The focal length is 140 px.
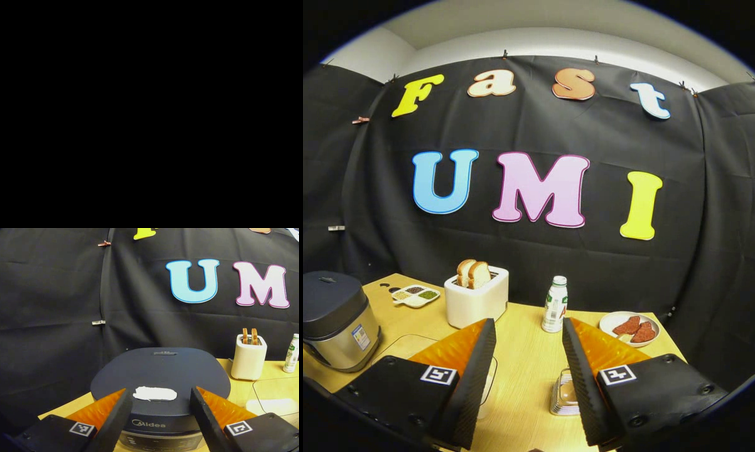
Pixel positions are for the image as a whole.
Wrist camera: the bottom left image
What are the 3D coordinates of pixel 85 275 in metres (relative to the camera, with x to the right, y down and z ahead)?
(-0.461, -0.503, 0.800)

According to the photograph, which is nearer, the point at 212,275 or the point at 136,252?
the point at 212,275

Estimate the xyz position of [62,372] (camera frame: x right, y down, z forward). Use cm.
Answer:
(-56.9, 24.4, 75.2)

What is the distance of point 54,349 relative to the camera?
2.315 feet

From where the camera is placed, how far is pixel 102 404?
0.362ft

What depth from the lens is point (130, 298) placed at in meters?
0.886

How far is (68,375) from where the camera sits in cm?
78.8

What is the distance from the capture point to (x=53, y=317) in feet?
2.220

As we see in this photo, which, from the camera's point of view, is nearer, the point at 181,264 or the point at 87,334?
the point at 181,264

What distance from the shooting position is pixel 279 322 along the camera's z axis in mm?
537

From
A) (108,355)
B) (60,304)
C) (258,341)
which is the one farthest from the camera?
(108,355)

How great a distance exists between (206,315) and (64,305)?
34.10 inches

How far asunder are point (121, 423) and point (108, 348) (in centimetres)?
99.3

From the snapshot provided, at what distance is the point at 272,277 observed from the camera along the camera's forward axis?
1.601 ft

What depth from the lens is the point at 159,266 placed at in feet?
2.486

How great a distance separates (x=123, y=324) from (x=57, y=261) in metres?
0.693

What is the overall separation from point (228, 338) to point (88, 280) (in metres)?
1.013
